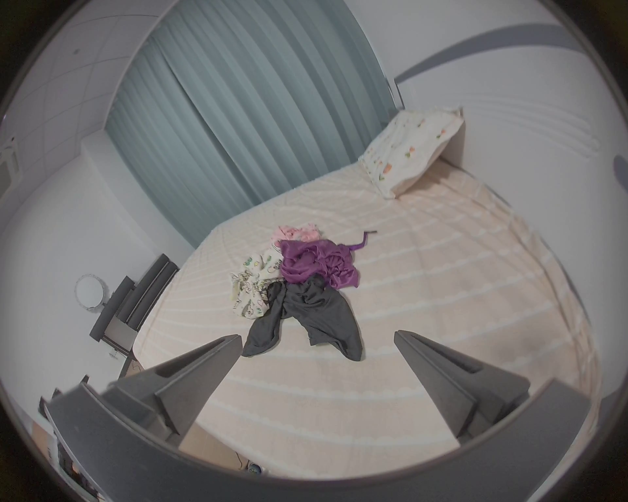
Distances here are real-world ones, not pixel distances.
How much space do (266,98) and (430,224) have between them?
60.57 inches

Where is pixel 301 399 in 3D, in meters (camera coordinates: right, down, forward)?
(-0.022, 0.279, 0.257)

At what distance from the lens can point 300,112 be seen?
3.755 ft

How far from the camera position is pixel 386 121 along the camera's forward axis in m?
1.106

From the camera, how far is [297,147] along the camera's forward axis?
1356mm

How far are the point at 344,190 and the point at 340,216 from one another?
0.825 feet

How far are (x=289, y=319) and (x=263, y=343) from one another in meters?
0.089

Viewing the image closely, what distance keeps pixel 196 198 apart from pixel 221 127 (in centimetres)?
102.5

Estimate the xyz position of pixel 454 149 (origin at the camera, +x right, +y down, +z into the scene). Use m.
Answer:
(0.532, -0.382, 0.460)

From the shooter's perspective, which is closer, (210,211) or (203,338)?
(203,338)

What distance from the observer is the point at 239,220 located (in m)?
1.384

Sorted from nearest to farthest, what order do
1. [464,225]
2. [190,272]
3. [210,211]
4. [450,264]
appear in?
1. [450,264]
2. [464,225]
3. [190,272]
4. [210,211]

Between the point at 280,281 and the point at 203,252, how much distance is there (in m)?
1.160

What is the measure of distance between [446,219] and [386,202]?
0.738 ft

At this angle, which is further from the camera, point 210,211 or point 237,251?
point 210,211

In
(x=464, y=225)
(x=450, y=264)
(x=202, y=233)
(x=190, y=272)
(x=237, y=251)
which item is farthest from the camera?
(x=202, y=233)

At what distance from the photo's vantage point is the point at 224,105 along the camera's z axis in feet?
3.676

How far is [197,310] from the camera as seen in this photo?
0.663m

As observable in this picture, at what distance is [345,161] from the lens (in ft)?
4.531

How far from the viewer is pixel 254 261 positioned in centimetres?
60.1

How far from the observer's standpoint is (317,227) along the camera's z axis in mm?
666

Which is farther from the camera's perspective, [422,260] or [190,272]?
[190,272]

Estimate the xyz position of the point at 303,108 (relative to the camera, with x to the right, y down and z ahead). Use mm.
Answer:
(-83, -1155, 1119)
